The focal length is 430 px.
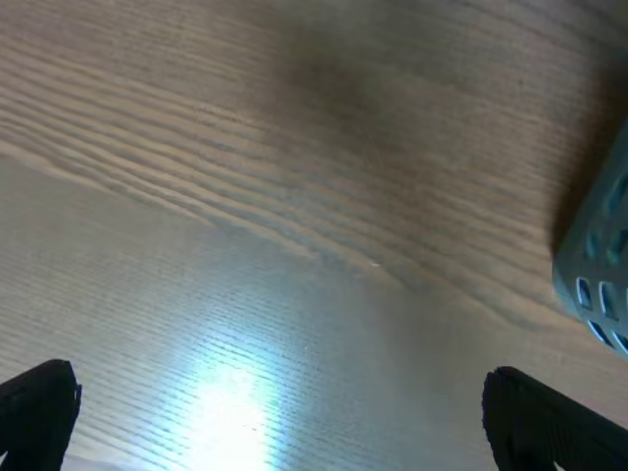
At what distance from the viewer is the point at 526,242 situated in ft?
0.993

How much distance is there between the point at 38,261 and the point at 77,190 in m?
0.058

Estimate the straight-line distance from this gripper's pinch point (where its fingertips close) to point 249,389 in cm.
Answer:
21.6

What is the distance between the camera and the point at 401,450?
0.985 feet

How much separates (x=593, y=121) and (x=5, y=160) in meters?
0.411

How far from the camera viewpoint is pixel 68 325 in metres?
0.287

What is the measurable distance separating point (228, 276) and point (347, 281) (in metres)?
0.083

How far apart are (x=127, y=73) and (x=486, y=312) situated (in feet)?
0.984

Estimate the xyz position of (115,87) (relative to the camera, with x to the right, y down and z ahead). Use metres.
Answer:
(-0.140, -0.105, 0.288)

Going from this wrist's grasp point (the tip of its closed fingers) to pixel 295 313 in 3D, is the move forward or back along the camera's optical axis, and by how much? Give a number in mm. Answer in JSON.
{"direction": "forward", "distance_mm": 201}

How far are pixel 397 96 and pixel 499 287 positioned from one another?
14.9cm

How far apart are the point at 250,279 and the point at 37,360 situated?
0.164 m

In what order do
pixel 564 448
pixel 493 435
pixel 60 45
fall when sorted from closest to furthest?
pixel 564 448
pixel 493 435
pixel 60 45

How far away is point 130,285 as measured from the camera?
29.0 cm

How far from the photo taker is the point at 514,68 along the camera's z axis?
0.301 m

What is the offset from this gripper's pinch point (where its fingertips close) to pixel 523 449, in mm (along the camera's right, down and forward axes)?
(48, 7, -12)

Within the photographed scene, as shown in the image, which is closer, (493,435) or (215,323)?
(493,435)

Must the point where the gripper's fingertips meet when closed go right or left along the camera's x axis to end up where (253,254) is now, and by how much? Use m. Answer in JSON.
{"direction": "left", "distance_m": 0.034}

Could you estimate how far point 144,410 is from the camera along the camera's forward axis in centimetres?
29.1

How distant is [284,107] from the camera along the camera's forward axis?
0.294 m

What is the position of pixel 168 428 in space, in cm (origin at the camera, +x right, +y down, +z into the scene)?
(-10.4, 13.7, 29.2)

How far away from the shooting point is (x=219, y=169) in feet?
0.958

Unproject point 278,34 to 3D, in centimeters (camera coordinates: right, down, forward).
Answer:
(-2.6, -13.9, 29.3)

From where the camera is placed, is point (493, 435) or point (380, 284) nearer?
point (493, 435)

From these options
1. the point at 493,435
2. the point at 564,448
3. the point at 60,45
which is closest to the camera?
the point at 564,448

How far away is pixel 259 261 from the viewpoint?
0.964 ft
